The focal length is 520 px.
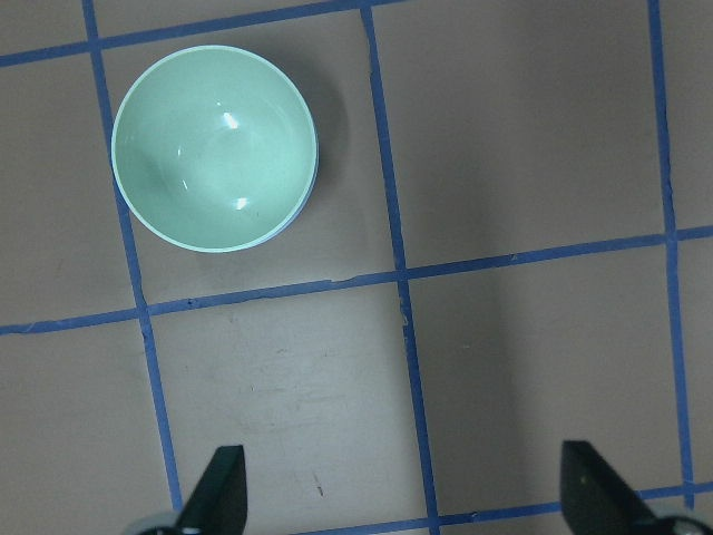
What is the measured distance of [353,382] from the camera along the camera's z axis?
480 millimetres

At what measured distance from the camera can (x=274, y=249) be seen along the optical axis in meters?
0.470

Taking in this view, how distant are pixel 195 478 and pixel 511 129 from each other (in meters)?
0.435

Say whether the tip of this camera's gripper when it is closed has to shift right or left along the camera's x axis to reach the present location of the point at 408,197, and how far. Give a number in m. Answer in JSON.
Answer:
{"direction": "right", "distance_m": 0.031}

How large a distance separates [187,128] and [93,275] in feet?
0.540

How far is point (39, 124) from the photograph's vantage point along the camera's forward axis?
0.465 metres

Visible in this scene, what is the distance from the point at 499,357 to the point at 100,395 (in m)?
0.374

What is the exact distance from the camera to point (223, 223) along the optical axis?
1.450 ft

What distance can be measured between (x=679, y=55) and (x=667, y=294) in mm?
208

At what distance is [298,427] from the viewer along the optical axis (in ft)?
1.593

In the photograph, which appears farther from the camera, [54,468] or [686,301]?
[54,468]

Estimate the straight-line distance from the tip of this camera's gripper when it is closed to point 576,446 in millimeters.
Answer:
52

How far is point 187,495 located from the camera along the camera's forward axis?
49.4 cm

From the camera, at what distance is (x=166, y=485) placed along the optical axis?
493 millimetres

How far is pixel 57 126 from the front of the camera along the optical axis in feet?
1.526

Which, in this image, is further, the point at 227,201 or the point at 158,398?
the point at 158,398

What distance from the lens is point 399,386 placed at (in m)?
0.478

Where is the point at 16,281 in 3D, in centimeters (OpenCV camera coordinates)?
(-31.9, 1.1, 47.9)

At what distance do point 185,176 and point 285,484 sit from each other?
0.299 meters

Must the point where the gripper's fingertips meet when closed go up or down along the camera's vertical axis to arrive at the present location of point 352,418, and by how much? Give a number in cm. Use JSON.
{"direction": "down", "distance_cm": 8.2}

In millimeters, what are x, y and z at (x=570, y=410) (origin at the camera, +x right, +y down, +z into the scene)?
(194, 130, 475)

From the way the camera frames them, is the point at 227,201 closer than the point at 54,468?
Yes

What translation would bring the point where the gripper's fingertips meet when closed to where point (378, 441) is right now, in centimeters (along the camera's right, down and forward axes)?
(0.5, 10.4, 32.4)

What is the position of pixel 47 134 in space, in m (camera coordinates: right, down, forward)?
(-0.282, -0.122, 0.466)

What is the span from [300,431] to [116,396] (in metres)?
0.176
